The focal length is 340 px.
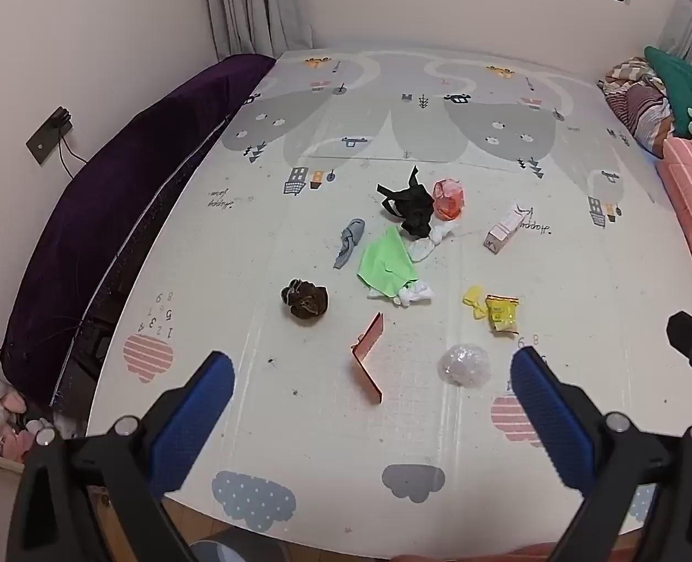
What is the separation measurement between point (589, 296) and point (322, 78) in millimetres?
1152

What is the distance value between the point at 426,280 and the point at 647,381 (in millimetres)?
556

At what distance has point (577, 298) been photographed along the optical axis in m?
0.605

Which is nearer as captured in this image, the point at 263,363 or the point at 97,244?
the point at 263,363

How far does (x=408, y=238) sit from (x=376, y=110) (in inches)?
20.42

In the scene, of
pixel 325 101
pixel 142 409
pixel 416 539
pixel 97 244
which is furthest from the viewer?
pixel 325 101

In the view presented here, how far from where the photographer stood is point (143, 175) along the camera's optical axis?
31.68 inches

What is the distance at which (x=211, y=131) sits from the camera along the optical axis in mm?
1020

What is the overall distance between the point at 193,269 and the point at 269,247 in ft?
0.637

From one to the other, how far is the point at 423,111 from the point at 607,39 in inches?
41.35

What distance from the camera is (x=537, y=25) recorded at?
976 mm

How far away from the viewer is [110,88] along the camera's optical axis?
2.617 ft

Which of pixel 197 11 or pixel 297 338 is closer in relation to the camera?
pixel 297 338

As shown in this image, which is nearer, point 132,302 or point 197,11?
point 132,302

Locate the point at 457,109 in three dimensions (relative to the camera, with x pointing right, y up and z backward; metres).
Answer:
(0.356, 0.555, -0.957)

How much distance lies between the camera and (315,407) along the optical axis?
0.569 meters

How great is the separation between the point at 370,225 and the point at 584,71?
137.8cm

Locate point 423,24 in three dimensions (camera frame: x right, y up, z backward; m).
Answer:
(0.322, 1.123, -1.152)

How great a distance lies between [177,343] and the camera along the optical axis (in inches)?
25.69

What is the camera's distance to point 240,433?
55.3cm

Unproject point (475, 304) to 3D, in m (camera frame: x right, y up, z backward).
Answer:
(0.251, -0.048, -0.630)

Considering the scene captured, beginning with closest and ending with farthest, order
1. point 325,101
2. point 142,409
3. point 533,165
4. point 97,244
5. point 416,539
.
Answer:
1. point 416,539
2. point 142,409
3. point 97,244
4. point 533,165
5. point 325,101

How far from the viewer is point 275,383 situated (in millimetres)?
597
